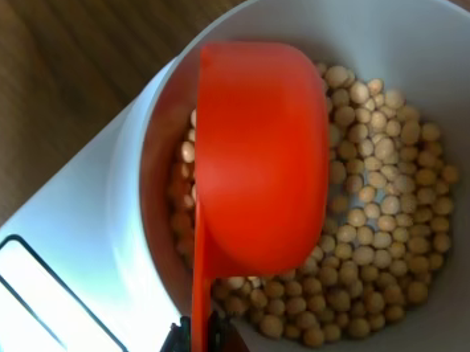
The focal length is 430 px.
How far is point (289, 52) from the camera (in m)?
0.10
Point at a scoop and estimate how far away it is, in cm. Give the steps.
Pixel: (261, 144)
Edge pixels: (198, 200), (325, 202)
Size in the image = √((325 − 198)² + (202 − 200)²) = 127 px
Real size ≈ 2.9 cm
Depth = focal length × real size / size in the image = 430 × 2.9 / 127 = 9.8 cm
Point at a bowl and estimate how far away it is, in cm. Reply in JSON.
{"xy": [375, 25], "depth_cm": 13.1}
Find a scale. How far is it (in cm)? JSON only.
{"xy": [43, 324], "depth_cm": 17.4}
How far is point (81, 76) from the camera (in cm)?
20.7
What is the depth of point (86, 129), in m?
0.20
